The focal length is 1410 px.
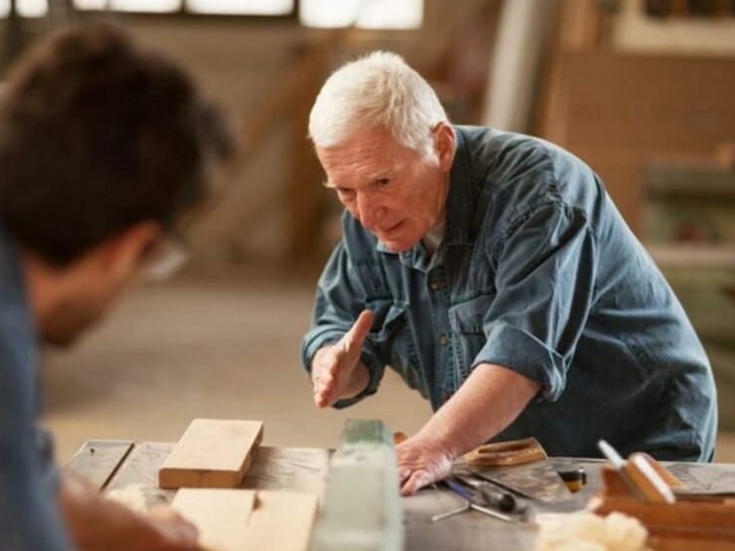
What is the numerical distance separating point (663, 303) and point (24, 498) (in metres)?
1.77

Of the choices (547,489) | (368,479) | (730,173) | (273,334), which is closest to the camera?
(368,479)

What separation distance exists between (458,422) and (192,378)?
5237 millimetres

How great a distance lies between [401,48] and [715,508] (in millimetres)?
8983

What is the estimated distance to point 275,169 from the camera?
438 inches

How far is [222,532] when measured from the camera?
195cm

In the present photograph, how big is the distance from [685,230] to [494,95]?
8.14ft

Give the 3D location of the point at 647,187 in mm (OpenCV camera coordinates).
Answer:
(1371, -431, 7029)

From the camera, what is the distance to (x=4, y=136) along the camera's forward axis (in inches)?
53.3

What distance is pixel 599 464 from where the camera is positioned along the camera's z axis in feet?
8.12

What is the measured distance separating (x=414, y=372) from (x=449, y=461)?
62 cm

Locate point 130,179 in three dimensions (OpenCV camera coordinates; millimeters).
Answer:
(-227, -92, 1345)

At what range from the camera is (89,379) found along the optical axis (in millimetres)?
7395

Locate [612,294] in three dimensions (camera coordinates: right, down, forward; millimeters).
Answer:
(468, 36, 2732)

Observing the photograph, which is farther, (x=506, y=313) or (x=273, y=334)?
(x=273, y=334)

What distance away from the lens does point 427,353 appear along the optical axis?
285 centimetres

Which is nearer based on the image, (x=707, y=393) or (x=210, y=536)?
(x=210, y=536)

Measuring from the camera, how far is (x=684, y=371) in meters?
2.76

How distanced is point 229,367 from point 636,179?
8.33 ft

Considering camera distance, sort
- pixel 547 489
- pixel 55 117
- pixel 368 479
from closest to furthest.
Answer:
pixel 55 117, pixel 368 479, pixel 547 489

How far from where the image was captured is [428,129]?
2635mm

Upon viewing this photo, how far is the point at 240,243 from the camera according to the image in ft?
36.9

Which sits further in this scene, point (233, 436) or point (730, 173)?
point (730, 173)
